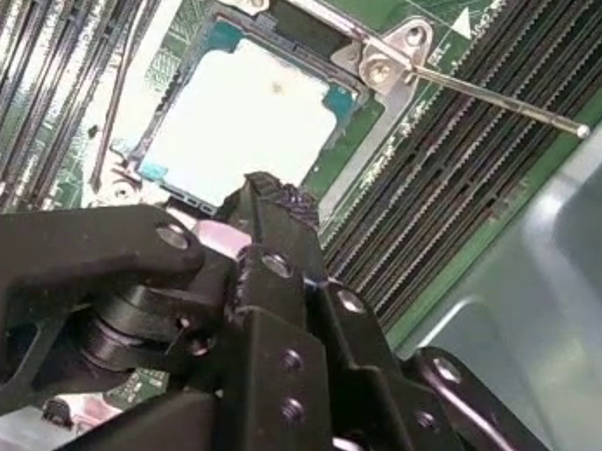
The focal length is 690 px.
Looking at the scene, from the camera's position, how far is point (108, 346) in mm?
102

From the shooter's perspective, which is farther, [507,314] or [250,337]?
[507,314]

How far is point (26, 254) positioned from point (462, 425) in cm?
7.2

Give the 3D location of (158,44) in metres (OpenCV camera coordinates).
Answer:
(-0.040, -0.050, 0.191)

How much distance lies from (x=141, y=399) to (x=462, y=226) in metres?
0.13

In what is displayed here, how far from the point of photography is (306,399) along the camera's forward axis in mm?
86

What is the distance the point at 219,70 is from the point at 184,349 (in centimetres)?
10.1

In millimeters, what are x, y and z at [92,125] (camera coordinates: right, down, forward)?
(-62, -30, 202)

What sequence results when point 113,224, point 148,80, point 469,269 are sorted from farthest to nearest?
point 469,269 → point 148,80 → point 113,224

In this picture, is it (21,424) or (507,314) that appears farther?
(21,424)

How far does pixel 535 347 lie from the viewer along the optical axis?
19.9 cm

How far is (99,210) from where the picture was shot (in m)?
0.10

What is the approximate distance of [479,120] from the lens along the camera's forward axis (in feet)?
0.69

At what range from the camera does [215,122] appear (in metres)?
0.20

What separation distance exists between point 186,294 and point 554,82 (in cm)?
14.3

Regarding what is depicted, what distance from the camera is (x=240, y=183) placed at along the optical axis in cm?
20.7

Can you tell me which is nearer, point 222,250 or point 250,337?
point 250,337

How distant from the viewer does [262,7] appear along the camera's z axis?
18.7 cm

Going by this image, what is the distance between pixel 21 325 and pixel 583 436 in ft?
0.45

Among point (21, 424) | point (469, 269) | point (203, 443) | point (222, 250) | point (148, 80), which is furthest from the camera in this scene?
point (21, 424)

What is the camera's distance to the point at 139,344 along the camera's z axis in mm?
106

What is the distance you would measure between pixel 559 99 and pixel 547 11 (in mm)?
27

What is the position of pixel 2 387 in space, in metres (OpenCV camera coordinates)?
(-0.040, 0.022, 0.087)
